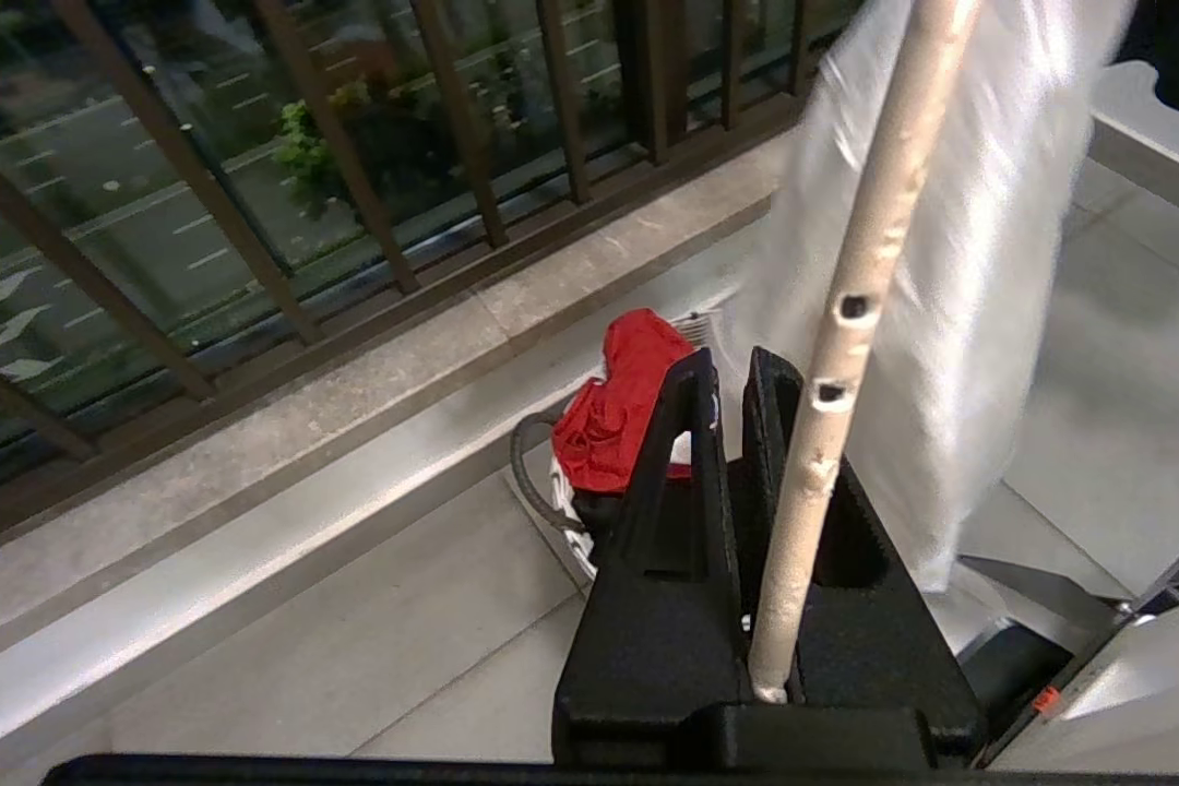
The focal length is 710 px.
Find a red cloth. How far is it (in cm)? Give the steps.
Position in the image: (600, 429)
Edges: (575, 487), (658, 317)
Span in pixels = sqrt((658 - 575)^2 + (487 - 317)^2) = 189 px
Actual span ≈ 20.3 cm
Distance from the camera = focal length * actual span / span in pixels = 710 * 20.3 / 189 = 76.3 cm
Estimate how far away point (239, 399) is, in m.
0.818
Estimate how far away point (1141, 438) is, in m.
1.105
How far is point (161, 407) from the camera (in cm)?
79.1
